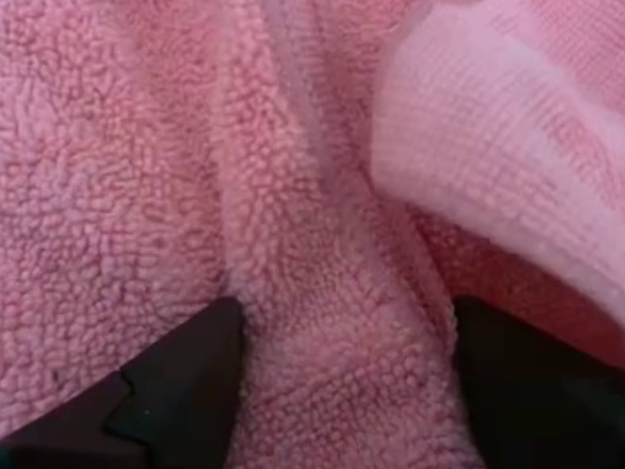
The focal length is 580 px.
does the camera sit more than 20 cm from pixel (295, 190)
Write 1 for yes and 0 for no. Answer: 0
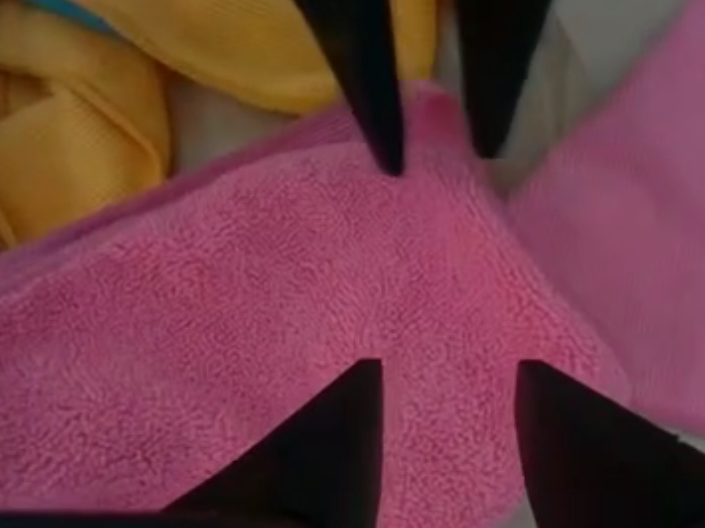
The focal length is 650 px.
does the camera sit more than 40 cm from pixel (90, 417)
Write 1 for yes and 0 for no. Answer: 0
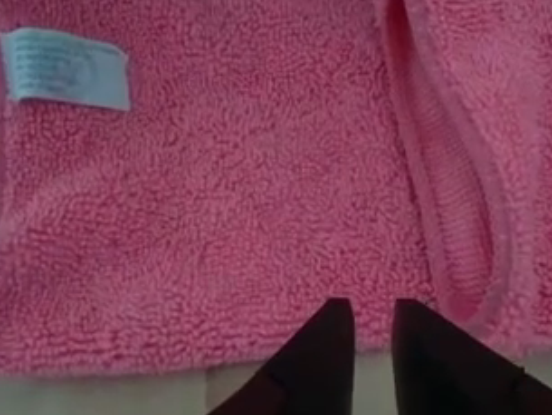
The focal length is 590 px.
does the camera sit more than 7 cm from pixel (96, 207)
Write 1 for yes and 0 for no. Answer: 1
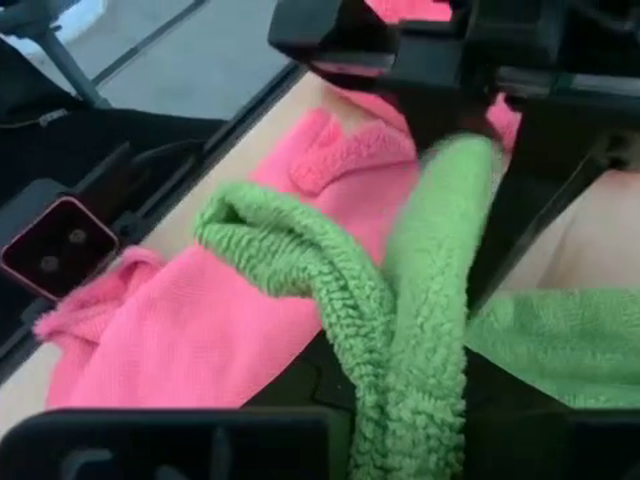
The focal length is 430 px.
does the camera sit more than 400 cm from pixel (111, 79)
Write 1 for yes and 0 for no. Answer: 0
